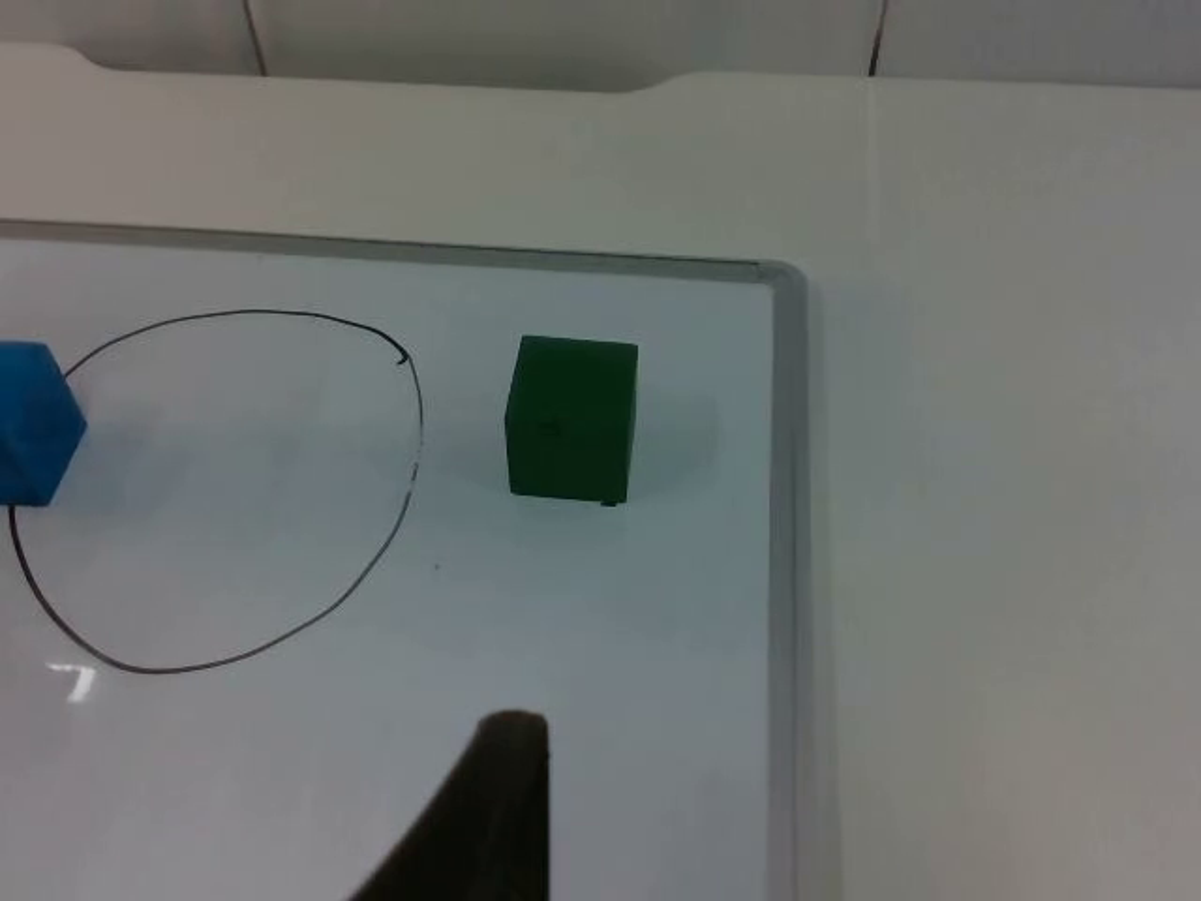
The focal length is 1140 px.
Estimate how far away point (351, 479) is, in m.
0.50
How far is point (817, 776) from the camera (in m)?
0.40
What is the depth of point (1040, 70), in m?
0.72
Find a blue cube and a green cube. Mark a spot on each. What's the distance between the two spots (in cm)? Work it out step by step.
Blue cube: pixel (44, 423), depth ≈ 47.9 cm
Green cube: pixel (569, 417), depth ≈ 44.9 cm
Offset across the image ≈ 21.8 cm
Depth offset = 47.9 - 44.9 = 3.0 cm
Straight-line distance = √(offset across the image² + depth offset²) = √(21.8² + 3.0²) = 22.0 cm
